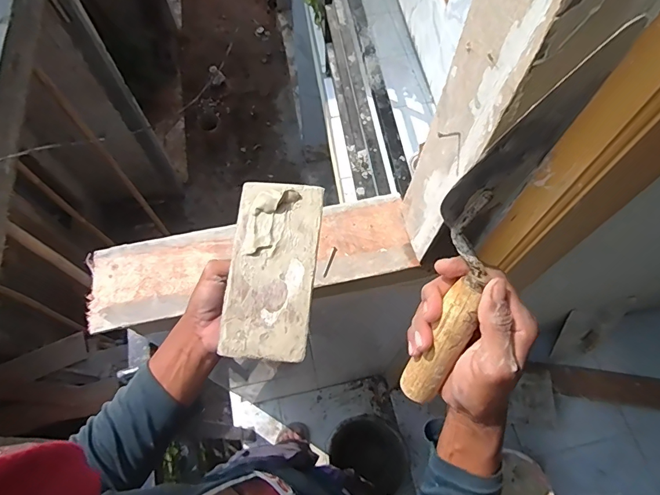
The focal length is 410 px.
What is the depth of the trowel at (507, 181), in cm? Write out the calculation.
Opposite edges: (626, 21), (414, 402)
True span ~ 32.9 cm
Span in the image = sqrt((626 - 414)**2 + (402 - 21)**2) = 436 px
Depth = focal length * true span / span in the image = 410 * 32.9 / 436 = 30.9 cm
